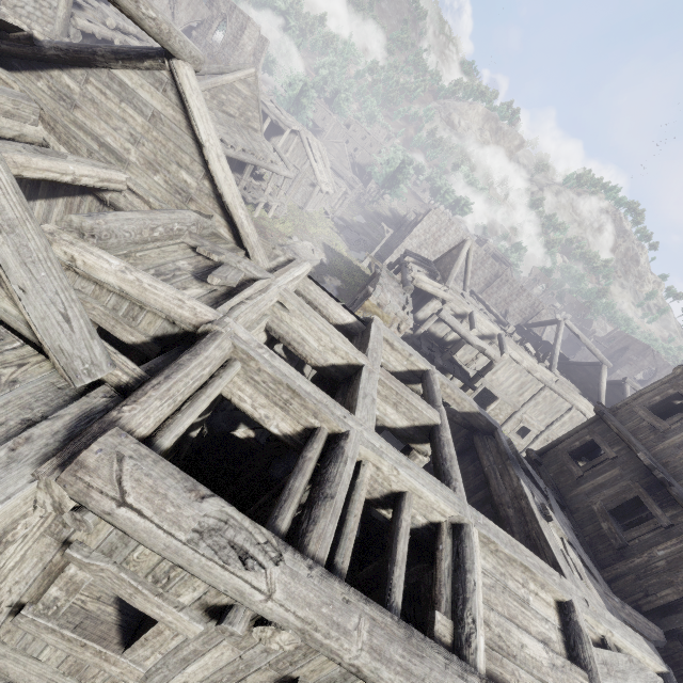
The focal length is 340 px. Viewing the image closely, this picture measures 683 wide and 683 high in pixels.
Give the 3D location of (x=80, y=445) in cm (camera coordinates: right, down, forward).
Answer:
(-212, 84, 277)

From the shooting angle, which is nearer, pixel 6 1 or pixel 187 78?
pixel 187 78

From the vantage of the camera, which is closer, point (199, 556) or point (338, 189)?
point (199, 556)

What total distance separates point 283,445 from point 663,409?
11889mm

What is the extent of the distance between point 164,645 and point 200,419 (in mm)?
3711

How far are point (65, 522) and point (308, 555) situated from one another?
2089 mm

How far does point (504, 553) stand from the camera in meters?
5.09

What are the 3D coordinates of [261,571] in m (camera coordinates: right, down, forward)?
(-0.64, 1.84, 2.73)

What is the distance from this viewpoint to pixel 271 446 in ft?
25.1

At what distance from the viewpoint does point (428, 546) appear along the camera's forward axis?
17.0 ft

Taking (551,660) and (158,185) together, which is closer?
(551,660)

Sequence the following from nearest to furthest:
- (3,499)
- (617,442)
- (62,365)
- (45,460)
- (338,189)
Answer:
(3,499), (45,460), (62,365), (617,442), (338,189)

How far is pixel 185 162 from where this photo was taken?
7141 millimetres

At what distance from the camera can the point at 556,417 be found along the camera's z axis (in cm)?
2294

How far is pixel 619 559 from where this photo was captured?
8.73m

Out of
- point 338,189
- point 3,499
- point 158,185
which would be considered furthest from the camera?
point 338,189

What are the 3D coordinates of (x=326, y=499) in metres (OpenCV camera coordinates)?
(-0.17, 1.76, 3.80)

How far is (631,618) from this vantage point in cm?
685

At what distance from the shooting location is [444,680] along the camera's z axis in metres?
3.08

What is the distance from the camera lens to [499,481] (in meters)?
8.01

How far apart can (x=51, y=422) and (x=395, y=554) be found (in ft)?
12.7

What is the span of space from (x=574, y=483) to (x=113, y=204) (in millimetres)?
15067

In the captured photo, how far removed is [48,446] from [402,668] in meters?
3.51
